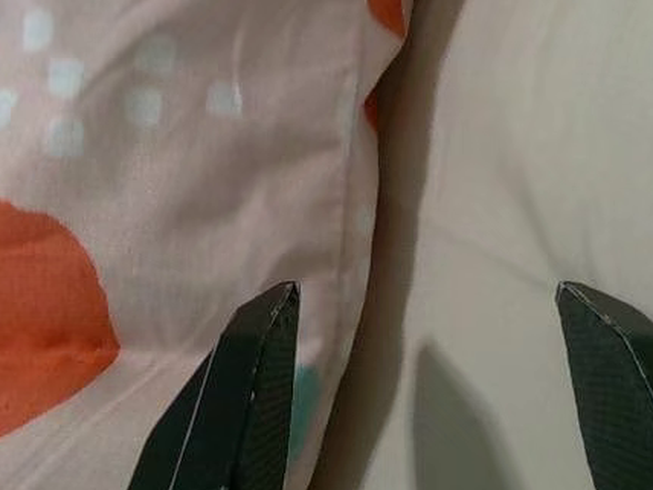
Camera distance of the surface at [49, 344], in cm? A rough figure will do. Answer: 13 centimetres.
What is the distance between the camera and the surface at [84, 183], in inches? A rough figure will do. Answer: 5 inches.
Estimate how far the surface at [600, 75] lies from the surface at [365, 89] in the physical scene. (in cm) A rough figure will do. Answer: 6 centimetres.
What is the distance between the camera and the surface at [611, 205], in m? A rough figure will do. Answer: 0.11 metres.
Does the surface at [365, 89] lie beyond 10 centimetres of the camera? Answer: Yes.
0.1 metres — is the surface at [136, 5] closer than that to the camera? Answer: No.
